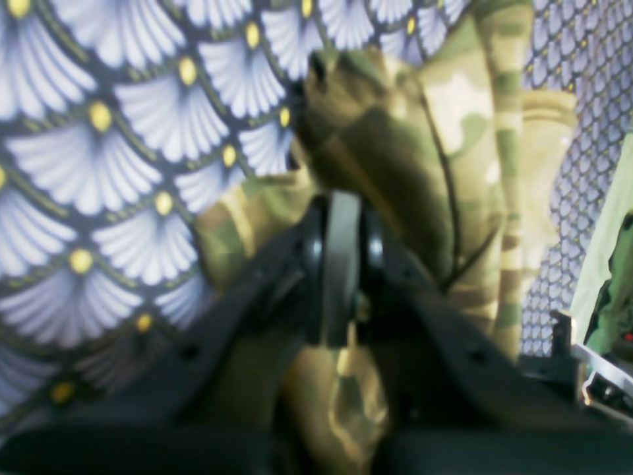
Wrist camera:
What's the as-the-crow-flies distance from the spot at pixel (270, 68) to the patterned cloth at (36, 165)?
7.6 cm.

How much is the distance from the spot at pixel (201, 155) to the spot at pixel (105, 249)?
4.0 cm.

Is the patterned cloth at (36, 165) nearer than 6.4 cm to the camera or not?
No.

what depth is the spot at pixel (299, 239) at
9.9 cm.

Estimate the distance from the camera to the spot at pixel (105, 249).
10.8 cm.

